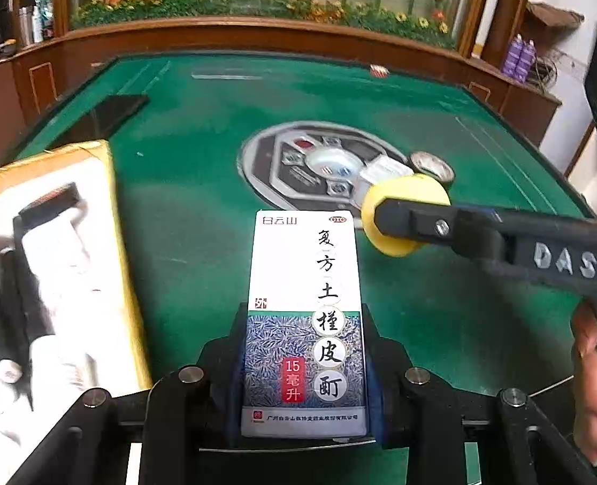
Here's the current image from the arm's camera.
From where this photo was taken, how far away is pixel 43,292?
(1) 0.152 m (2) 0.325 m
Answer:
1
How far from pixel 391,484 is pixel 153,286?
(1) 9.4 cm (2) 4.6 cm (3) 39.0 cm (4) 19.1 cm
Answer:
4
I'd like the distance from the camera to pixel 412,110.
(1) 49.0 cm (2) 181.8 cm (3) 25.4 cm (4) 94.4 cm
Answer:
1
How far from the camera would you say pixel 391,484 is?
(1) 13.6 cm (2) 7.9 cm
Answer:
1
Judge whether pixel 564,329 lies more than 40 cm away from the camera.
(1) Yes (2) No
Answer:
2
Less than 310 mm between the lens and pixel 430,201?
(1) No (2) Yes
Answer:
2
